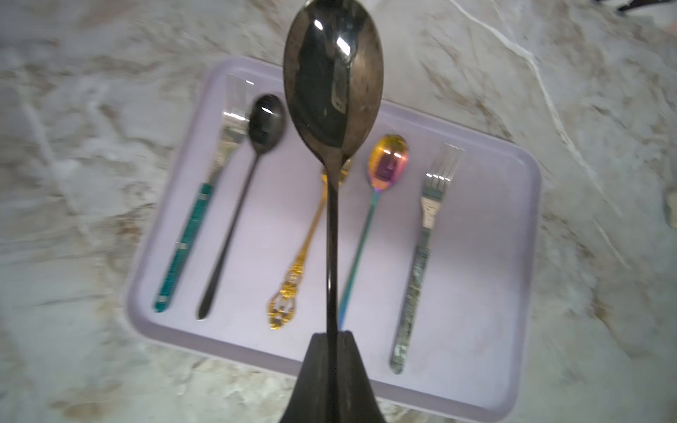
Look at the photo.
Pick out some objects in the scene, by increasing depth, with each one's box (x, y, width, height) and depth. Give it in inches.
- ornate gold spoon: [267, 160, 84, 170]; 9.0 in
- light purple tray: [126, 57, 415, 365]; 9.5 in
- teal handled fork: [338, 134, 71, 196]; 9.5 in
- teal handled fork: [154, 74, 97, 238]; 9.7 in
- teal handled fork: [390, 145, 74, 229]; 10.4 in

